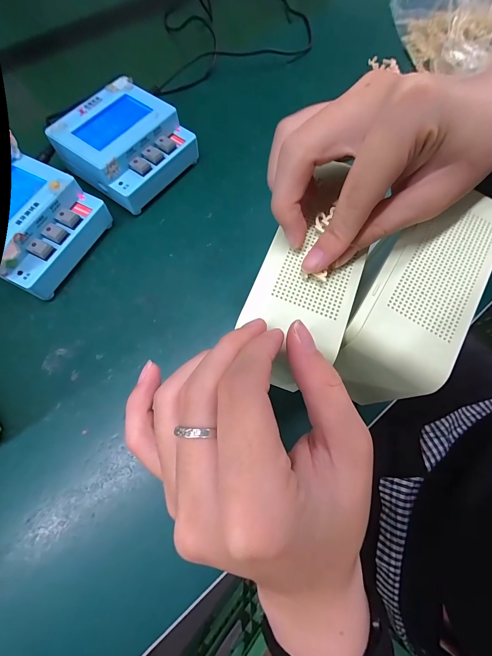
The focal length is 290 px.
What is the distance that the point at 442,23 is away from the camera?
397 mm

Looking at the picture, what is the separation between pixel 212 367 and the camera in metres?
0.110

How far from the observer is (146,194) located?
286 mm

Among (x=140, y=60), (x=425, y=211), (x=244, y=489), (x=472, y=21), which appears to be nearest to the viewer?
(x=244, y=489)

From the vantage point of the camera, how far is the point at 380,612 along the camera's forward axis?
14.4 centimetres

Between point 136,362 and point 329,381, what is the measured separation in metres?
0.181

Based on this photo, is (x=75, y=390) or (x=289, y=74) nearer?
(x=75, y=390)

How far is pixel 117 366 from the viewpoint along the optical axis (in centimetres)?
24.5

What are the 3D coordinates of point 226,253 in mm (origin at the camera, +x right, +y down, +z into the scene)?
(-20, -73, 285)

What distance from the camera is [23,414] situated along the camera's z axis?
0.227 m

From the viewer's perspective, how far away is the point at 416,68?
399 mm

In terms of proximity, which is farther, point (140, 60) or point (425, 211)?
point (140, 60)

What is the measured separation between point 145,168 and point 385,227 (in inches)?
9.12

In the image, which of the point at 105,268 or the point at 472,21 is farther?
the point at 472,21

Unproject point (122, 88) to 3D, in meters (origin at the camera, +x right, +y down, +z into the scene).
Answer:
(-0.123, -0.239, 0.291)

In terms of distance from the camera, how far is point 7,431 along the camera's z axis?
0.223 meters

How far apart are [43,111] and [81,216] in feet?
1.088

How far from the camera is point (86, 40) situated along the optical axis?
43.8cm

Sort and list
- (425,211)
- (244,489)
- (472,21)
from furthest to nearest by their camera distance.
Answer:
(472,21) > (425,211) > (244,489)

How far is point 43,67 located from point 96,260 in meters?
0.375

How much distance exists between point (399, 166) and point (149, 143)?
9.78 inches

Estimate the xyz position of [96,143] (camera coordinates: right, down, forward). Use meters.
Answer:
(-0.138, -0.170, 0.268)

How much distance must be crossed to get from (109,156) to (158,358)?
0.187m
